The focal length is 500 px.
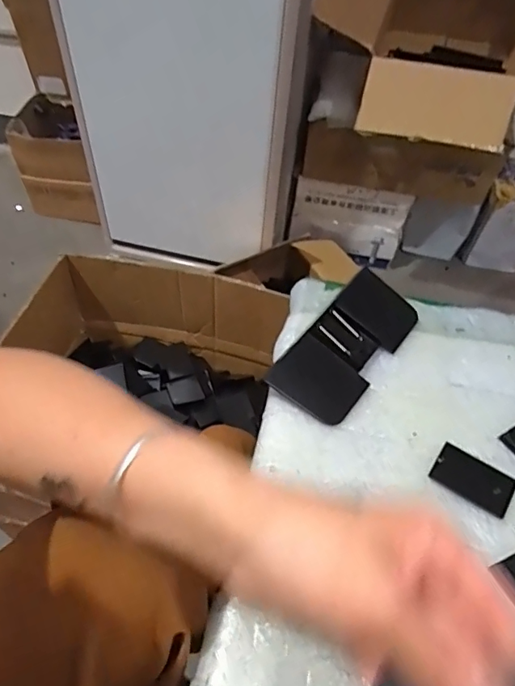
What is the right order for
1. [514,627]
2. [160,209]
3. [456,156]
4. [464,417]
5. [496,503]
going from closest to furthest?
[514,627] → [496,503] → [464,417] → [456,156] → [160,209]

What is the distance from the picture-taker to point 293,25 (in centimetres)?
108.8

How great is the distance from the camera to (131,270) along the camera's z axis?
1.019 meters

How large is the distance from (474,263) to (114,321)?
3.897 feet

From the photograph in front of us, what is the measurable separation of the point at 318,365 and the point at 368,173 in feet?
3.761

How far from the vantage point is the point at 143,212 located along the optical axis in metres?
1.589

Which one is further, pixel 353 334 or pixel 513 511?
pixel 353 334

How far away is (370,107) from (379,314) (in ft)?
2.753

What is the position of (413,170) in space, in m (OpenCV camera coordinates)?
(0.401, -0.455, 1.396)

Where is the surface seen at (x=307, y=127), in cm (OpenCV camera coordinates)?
(12.2, -57.1, 137.7)

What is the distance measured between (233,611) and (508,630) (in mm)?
184

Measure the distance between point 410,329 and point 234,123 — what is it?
1.030 meters

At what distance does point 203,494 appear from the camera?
20.5cm

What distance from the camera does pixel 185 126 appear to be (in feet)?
4.443

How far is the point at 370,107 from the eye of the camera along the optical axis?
114.3 centimetres

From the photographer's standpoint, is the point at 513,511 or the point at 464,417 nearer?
the point at 513,511

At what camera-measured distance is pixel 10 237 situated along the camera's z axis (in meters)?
1.760

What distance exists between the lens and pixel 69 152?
5.148 ft

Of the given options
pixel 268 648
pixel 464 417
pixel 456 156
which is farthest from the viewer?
pixel 456 156

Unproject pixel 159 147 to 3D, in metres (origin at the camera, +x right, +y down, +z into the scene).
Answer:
(-0.291, -0.559, 1.436)

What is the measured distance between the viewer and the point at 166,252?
1642mm

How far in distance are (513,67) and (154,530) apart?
1461 millimetres

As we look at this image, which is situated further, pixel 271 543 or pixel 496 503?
pixel 496 503
